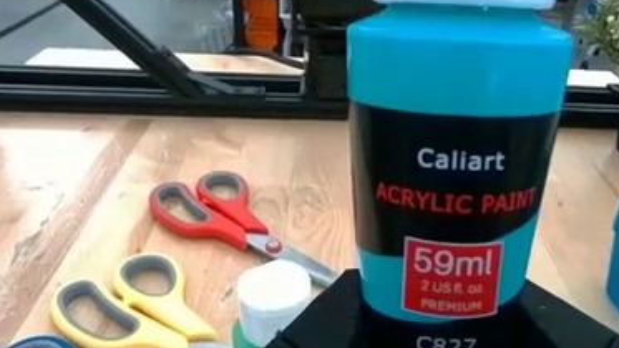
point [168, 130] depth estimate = 52.6 cm
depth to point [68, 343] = 29.1 cm
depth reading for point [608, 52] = 44.4 cm
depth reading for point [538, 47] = 6.6 cm
